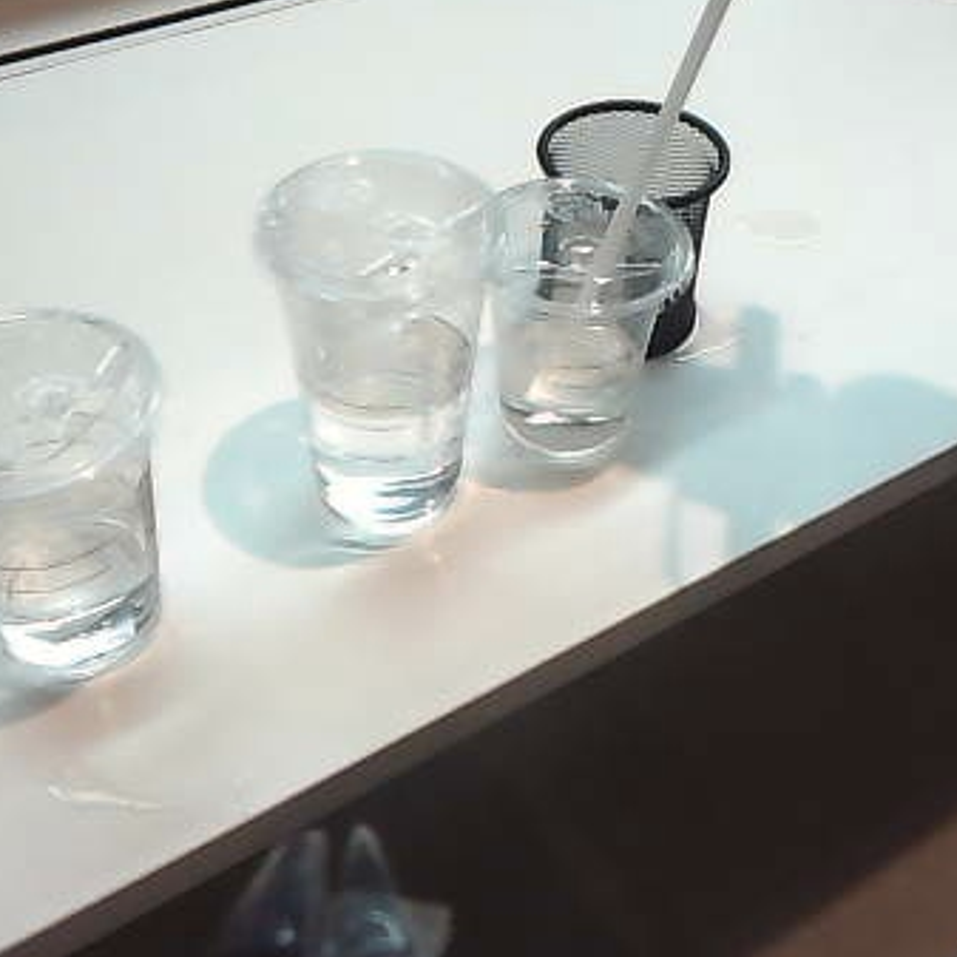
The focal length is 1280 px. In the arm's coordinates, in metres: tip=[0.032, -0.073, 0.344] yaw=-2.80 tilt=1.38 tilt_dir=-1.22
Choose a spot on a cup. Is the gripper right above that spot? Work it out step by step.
Cup: at (15, 424)
Spot straight below the gripper: below the picture
Gap right in the picture ≈ -0.151 m
Gap up in the picture ≈ 0.278 m
Picture right, in the arm's axes = (cos(yaw), sin(yaw)) = (cos(-2.80), sin(-2.80)) = (-0.942, -0.335)
Picture up, in the arm's axes = (-sin(yaw), cos(yaw)) = (0.335, -0.942)
Move = gap right × picture right + gap up × picture up = -0.151 × (-0.942, -0.335) + 0.278 × (0.335, -0.942) = (0.235, -0.211) m
New position = tip + move = (0.032, -0.073) + (0.235, -0.211) = (0.267, -0.284) m
Length of the move = √(0.235² + (-0.211)²) = 0.316 m
Lined up (within 0.02 m)? 0.316 ≥ 0.02, so no
